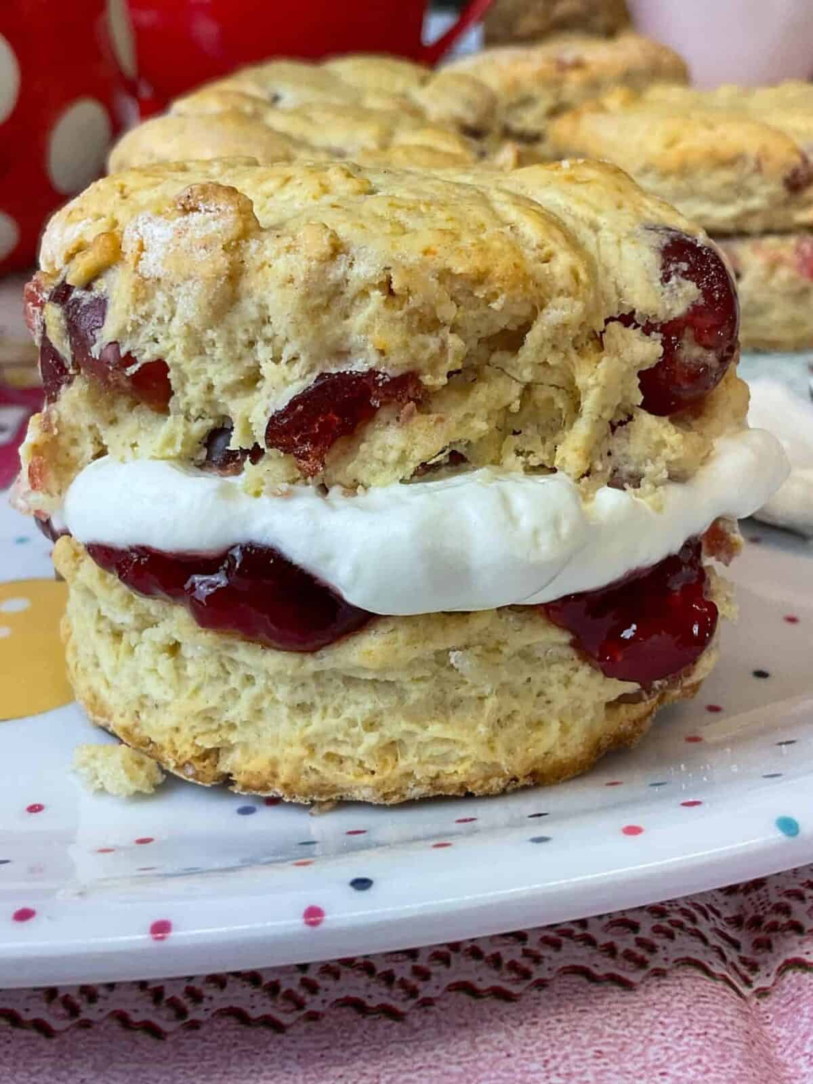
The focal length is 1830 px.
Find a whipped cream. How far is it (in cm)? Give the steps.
Location: (431, 527)
Endpoints: (68, 527), (783, 478)
Apparent span = sqrt((783 - 68)^2 + (527 - 478)^2) = 717 px
Real span: about 6.6 cm
Depth = focal length * real span / apparent span = 1830 * 6.6 / 717 = 16.8 cm
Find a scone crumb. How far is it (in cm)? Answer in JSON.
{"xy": [116, 769], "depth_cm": 18.4}
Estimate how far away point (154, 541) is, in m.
0.17
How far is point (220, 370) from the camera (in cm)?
17.1
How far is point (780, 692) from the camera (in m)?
0.20
